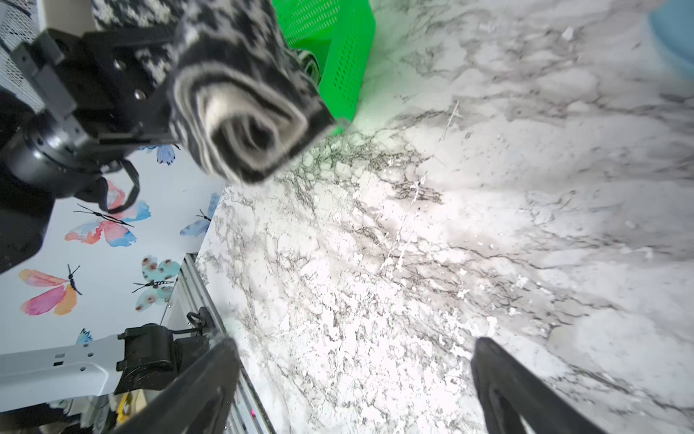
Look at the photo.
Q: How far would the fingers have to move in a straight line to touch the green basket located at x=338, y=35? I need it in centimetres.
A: approx 33.8 centimetres
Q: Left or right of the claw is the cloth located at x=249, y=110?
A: The cloth located at x=249, y=110? left.
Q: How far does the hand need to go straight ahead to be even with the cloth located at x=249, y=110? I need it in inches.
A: 3.4 inches more.
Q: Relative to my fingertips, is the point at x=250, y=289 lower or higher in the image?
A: In the image, the point at x=250, y=289 appears higher than the fingertips.
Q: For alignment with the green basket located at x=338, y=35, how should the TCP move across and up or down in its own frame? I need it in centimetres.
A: It's 1.6 centimetres to the left and 14.1 centimetres up.
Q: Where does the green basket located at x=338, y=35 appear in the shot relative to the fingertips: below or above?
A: The green basket located at x=338, y=35 appears above the fingertips in the shot.
